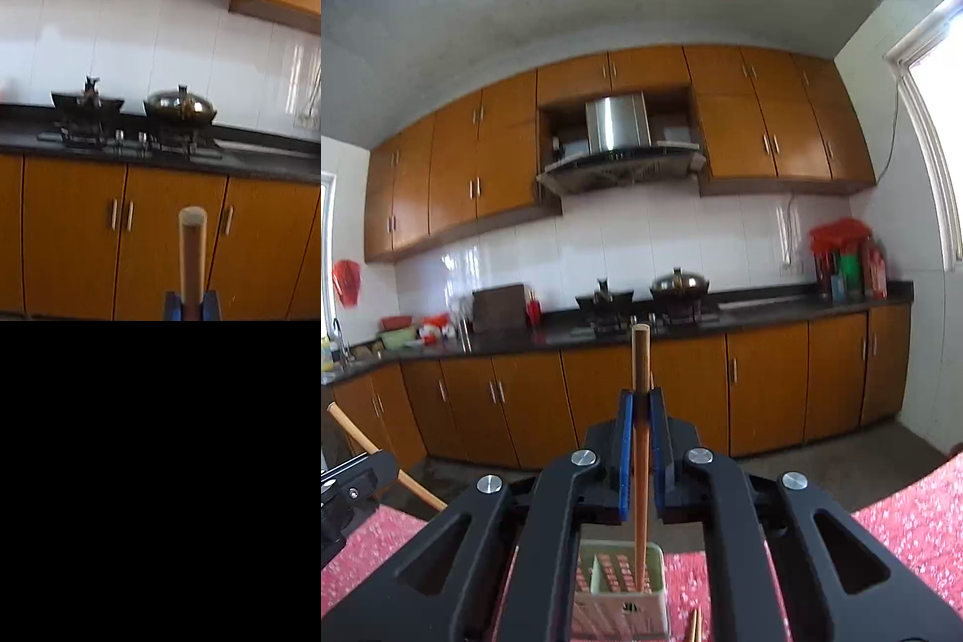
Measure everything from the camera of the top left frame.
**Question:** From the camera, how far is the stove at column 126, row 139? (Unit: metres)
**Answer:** 1.55 m

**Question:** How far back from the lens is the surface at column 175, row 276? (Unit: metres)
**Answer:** 1.50 m

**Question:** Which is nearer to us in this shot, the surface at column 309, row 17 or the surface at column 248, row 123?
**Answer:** the surface at column 309, row 17

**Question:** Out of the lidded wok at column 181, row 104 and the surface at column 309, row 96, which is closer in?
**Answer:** the lidded wok at column 181, row 104

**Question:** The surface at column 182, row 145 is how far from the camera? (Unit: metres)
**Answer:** 1.61 m

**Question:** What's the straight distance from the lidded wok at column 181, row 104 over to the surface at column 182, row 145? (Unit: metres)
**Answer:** 0.18 m

